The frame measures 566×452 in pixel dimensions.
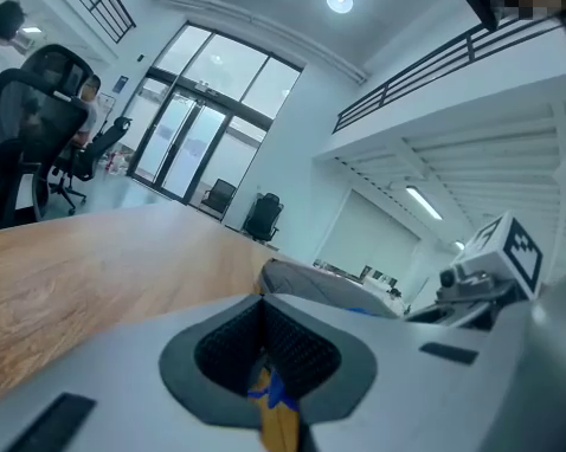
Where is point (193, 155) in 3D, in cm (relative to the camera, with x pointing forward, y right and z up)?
(355.8, -202.7, 159.6)

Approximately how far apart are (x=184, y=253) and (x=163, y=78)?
5.059 metres

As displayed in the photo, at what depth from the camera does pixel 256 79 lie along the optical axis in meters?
3.506

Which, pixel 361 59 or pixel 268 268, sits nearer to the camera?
pixel 268 268

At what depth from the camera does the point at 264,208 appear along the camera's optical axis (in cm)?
343.0

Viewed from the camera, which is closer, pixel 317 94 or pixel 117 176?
pixel 117 176

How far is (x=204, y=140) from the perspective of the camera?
139.73 inches

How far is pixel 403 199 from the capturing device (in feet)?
13.435

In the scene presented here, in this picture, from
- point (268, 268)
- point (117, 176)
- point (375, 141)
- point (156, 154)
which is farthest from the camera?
point (156, 154)

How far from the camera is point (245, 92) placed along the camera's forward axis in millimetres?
3509

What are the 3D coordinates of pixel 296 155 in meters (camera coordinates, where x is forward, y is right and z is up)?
(3.813, 0.328, 1.565)

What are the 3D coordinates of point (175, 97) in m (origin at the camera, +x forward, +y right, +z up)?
(3.141, -2.504, 3.048)

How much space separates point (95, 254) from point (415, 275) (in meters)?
7.189

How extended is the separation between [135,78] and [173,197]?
10.457ft

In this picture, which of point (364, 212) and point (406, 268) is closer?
point (364, 212)

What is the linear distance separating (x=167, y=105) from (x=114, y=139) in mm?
2914

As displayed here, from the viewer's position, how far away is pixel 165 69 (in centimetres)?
285.4

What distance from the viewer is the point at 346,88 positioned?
378.0cm

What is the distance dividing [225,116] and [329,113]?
2512mm

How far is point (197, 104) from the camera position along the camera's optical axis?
3.317 m

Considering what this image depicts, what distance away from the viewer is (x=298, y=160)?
12.609 ft

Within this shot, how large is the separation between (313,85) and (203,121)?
9.257 ft

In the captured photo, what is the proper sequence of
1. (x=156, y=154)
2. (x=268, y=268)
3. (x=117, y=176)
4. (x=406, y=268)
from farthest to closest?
(x=406, y=268) → (x=156, y=154) → (x=117, y=176) → (x=268, y=268)
